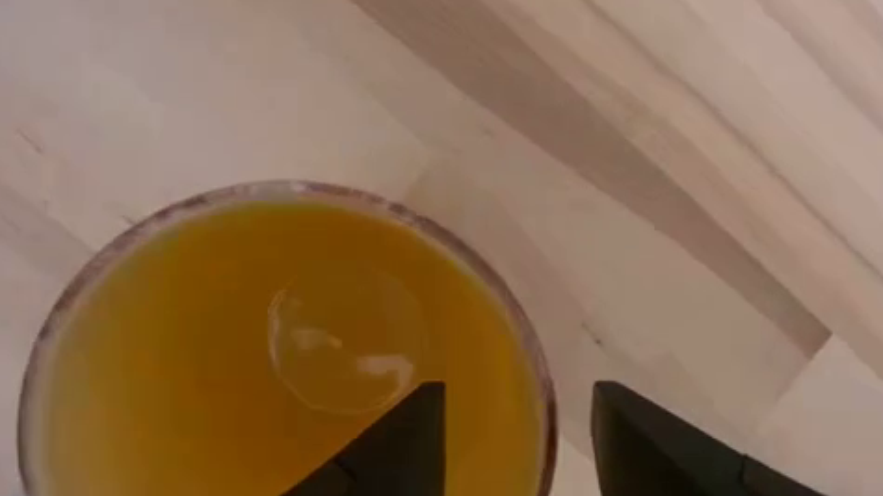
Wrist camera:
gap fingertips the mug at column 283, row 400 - 0.107 m.
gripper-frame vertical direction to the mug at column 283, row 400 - Down.
